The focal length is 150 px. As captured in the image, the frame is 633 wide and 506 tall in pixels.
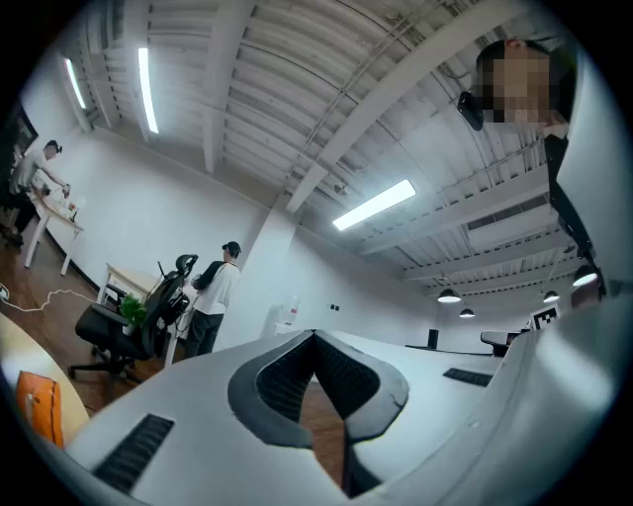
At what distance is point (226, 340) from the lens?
1.663 m

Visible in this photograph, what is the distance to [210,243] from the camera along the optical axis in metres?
1.978

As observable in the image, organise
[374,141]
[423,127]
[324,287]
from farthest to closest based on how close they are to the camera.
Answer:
[324,287] → [374,141] → [423,127]

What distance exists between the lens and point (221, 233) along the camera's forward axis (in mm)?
2081

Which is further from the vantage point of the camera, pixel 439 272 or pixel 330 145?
pixel 439 272

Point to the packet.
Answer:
[41, 406]

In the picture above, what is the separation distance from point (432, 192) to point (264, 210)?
104.04 inches

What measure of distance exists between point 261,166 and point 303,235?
137.9cm

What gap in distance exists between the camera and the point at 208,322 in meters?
1.248

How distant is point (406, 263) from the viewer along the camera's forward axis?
350.1 centimetres

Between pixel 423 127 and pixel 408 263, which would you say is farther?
pixel 408 263

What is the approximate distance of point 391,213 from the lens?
2324 millimetres

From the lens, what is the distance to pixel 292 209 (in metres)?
2.411

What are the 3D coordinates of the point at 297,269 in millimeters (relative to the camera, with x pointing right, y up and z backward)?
(-321, -313, -2547)

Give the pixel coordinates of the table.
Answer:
(11, 342)

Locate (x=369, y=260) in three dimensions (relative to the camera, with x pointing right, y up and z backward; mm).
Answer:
(1249, -216, -3370)

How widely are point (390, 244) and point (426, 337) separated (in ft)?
14.599

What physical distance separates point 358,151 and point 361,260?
227.8 centimetres

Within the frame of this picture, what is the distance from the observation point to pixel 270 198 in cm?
251.9
